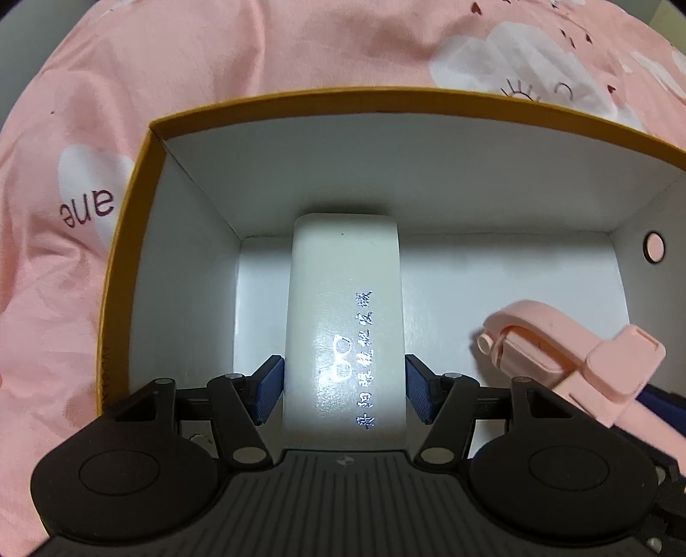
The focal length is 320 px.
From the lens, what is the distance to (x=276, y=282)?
190 millimetres

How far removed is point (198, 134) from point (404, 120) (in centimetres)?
7.8

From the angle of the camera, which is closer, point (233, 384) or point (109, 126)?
point (233, 384)

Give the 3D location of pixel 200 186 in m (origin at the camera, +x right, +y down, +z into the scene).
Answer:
(-0.068, -0.047, 0.135)

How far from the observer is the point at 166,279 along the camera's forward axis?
113 mm

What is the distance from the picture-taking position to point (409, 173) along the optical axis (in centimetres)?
13.5

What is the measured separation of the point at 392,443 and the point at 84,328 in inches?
6.84

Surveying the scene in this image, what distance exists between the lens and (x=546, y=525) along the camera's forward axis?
3.4cm

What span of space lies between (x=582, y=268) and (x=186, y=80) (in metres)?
0.300

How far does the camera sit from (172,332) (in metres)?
0.116

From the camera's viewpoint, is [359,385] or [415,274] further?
[415,274]

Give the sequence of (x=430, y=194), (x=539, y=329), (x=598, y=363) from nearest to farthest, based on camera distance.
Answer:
(x=598, y=363) → (x=539, y=329) → (x=430, y=194)

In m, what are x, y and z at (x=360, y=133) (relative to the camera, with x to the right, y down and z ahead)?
(0.006, -0.058, 0.111)

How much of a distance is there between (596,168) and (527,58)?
14.0 centimetres

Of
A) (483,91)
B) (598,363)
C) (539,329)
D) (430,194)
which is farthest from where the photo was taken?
(483,91)

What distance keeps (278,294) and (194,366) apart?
72 mm

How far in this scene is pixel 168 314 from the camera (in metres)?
0.114

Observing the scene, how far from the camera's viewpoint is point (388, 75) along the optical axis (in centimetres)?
18.2

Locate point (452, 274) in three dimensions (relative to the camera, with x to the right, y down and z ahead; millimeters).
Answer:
(65, -8, 188)

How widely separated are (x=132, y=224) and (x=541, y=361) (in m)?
0.171

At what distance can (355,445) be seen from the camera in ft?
0.383

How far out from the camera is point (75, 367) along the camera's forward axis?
0.122m

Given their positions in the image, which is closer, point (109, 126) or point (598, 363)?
point (598, 363)
